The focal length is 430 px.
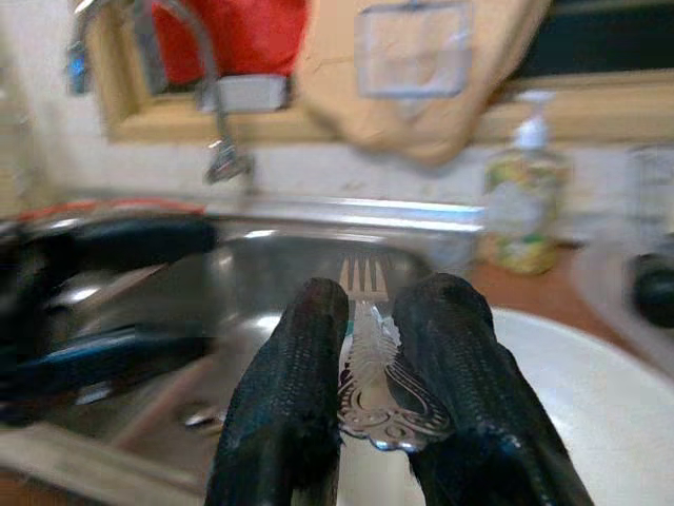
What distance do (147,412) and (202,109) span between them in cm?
49.4

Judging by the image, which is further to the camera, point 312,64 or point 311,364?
point 312,64

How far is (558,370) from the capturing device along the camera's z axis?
0.724 feet

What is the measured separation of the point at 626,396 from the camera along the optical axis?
195 mm

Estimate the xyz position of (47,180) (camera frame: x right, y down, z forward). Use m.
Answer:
(-0.617, -0.142, 0.901)

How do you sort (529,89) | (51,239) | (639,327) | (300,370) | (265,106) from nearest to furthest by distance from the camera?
(300,370)
(51,239)
(639,327)
(529,89)
(265,106)

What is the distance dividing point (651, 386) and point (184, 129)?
2.401 ft

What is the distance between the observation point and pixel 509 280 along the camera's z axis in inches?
17.42

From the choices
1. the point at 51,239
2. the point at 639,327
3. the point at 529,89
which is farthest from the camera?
the point at 529,89

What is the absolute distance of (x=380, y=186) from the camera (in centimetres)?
62.4

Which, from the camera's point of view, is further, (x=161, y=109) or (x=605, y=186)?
(x=161, y=109)

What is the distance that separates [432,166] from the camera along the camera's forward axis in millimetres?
581

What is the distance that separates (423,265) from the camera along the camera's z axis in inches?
19.35

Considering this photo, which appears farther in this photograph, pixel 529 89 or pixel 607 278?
pixel 529 89

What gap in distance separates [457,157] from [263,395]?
55.5 centimetres

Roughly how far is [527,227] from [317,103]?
13.30 inches

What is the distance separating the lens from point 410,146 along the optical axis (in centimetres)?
56.9

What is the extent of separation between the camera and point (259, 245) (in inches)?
24.25

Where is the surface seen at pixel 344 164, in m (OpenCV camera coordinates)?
(0.014, -0.124, 0.635)

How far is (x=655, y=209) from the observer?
0.487 meters

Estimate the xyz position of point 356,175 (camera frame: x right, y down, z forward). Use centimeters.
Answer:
(3.2, -10.8, 63.3)

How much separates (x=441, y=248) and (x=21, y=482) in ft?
1.437

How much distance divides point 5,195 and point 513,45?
94.5 centimetres
